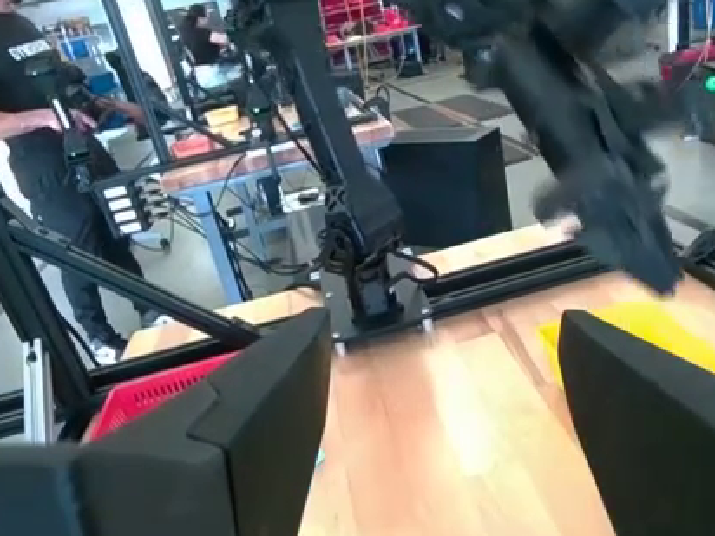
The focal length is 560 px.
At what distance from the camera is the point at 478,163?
253.9cm

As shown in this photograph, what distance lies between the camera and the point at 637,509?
77 mm

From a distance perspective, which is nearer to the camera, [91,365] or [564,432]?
[564,432]

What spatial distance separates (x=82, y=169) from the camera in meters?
1.865

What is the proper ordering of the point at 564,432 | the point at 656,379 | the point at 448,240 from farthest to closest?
the point at 448,240, the point at 564,432, the point at 656,379

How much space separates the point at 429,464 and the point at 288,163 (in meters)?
1.495

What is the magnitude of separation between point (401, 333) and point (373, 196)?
167 millimetres

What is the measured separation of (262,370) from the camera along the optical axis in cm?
8.2

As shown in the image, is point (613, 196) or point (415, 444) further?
point (415, 444)

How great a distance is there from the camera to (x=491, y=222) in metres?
2.694

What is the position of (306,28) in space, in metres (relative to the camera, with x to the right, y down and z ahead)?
(-0.053, -0.253, 0.585)

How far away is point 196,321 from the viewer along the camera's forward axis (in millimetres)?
644

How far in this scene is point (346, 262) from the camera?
0.656m

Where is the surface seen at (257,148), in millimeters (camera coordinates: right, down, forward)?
(-338, -411, 1928)

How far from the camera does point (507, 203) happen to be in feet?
9.196

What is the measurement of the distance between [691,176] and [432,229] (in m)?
1.617

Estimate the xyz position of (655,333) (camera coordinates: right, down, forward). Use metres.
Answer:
(0.271, 0.060, 0.495)

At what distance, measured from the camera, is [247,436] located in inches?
2.66

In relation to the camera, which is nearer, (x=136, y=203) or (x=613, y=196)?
(x=613, y=196)

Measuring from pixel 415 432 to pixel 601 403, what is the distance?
446 mm

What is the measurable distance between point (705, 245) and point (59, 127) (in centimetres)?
184.6

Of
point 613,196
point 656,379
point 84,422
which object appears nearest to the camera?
point 656,379

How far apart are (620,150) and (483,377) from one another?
28.6 cm
